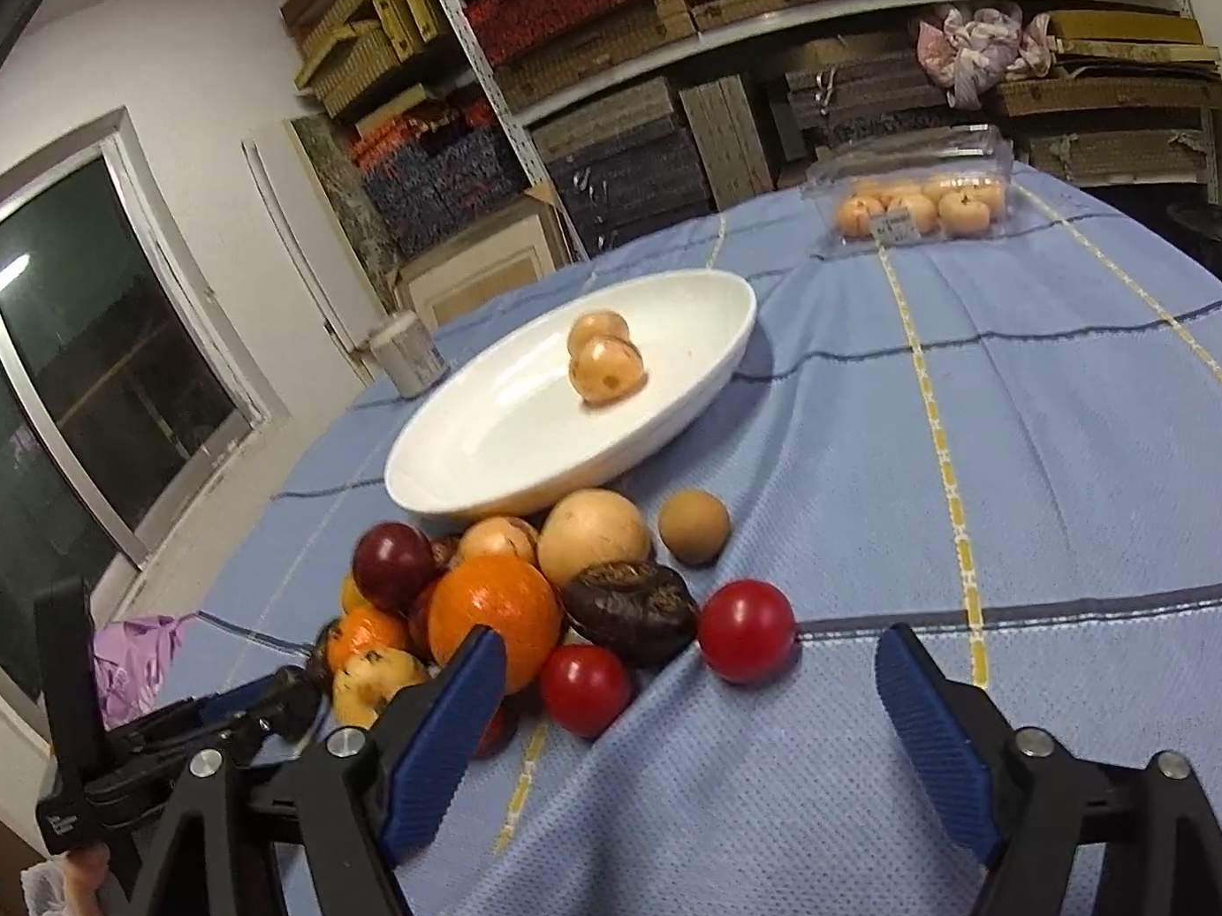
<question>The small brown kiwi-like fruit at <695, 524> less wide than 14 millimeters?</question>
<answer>No</answer>
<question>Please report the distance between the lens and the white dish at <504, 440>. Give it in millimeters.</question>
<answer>349 millimeters</answer>
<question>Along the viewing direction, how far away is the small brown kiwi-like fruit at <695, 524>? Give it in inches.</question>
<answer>7.9 inches</answer>
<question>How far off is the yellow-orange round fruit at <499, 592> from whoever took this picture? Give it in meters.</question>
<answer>0.160 meters</answer>
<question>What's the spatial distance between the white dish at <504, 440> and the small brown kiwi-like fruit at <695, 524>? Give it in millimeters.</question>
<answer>200 millimeters</answer>
